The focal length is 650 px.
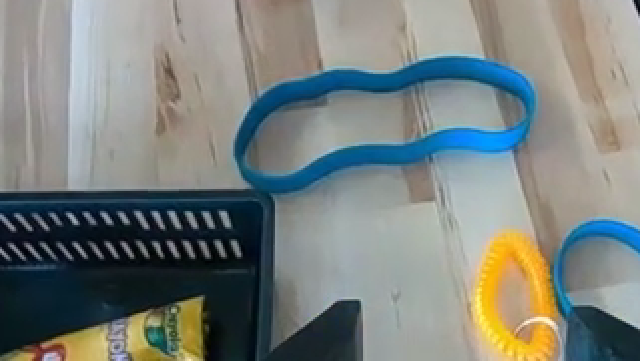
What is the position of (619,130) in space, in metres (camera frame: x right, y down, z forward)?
(0.156, -0.026, 0.322)

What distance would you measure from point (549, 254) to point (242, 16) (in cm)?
21.0

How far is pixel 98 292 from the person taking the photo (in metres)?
0.303

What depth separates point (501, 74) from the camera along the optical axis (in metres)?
0.329

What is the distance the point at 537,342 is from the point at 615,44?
0.179 meters

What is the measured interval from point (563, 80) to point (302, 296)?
7.07 inches

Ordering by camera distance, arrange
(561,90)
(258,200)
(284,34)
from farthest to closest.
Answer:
(284,34) > (561,90) > (258,200)

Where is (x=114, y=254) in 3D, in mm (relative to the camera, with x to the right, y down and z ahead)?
(-89, 33, 297)

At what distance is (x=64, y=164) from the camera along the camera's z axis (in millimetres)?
340

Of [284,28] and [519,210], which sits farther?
[284,28]

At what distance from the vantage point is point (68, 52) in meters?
0.371

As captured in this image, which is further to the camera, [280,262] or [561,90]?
[561,90]

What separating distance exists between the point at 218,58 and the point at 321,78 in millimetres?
61

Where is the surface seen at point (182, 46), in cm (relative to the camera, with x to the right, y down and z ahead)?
(-7.2, -7.1, 36.7)

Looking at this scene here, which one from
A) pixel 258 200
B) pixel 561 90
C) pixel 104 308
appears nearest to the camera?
pixel 258 200

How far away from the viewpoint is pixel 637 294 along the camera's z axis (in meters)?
0.282

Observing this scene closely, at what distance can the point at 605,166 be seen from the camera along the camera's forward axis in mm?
313

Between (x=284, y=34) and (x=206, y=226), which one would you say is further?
(x=284, y=34)

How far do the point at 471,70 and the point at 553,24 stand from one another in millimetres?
62

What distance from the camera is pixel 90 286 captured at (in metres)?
0.305

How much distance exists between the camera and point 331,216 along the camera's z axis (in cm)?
31.4

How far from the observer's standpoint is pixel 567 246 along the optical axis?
289 millimetres

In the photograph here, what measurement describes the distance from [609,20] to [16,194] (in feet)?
1.011
